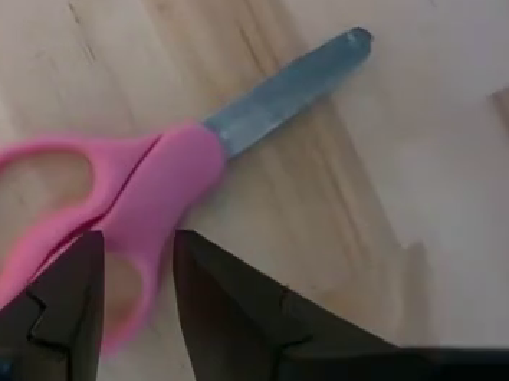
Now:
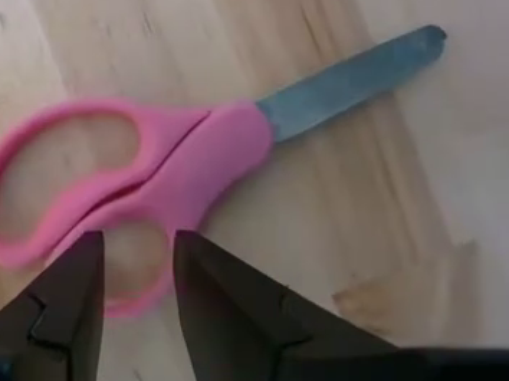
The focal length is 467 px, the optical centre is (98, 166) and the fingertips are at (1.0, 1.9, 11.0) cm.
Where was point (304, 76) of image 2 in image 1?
[246, 91]
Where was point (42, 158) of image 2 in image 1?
out of view
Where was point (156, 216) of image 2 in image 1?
[121, 248]
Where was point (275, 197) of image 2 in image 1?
[232, 214]
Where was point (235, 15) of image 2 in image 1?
[176, 38]
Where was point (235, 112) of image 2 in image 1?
[184, 133]
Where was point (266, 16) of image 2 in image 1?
[206, 35]
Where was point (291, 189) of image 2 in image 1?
[246, 204]
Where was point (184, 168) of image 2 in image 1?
[142, 195]
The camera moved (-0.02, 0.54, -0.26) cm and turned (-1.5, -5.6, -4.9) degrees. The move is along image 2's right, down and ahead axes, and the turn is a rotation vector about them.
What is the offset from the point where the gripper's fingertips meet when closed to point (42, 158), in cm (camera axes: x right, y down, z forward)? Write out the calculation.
Same point in image 1: out of view, so can't triangulate
Estimated depth ≈ 12.2 cm
Right of the camera = (x − centre x) × depth ÷ focal length = (42 − 98) × 12.2 ÷ 467 = -1.5 cm
Down from the camera = (y − centre y) × depth ÷ focal length = (158 − 166) × 12.2 ÷ 467 = -0.2 cm
Offset = (right, down, depth) − fingertips = (-1.5, -0.2, 12.2) − (1.0, 1.9, 11.0) = (-2.5, -2.1, 1.2) cm
Is that point where the fingertips would close? no
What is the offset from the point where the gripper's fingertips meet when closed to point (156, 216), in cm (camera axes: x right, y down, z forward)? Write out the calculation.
Same point in image 1: (121, 248)
Lens distortion: small
With the camera's turn undone = (121, 248) rotated by (1.5, 5.6, 4.9) degrees = (160, 240)
Parallax in y = 240 − 216 = 24 px
Pixels from centre = 240 − 166 = 74 px
Depth = (focal length × move down − pixels from centre × move ahead) ÷ parallax = (467 × 0.54 − 74 × (-0.26)) ÷ 24 = (252.18 − (-19.24)) ÷ 24 = 271.42 ÷ 24 = 11.3 cm
Right of the camera = (x − centre x) × depth ÷ focal length = (156 − 98) × 11.3 ÷ 467 = 1.4 cm
Down from the camera = (y − centre y) × depth ÷ focal length = (216 − 166) × 11.3 ÷ 467 = 1.2 cm
Offset = (right, down, depth) − fingertips = (1.4, 1.2, 11.3) − (1.0, 1.9, 11.0) = (0.4, -0.7, 0.3) cm
Is that point where the fingertips would close? maybe
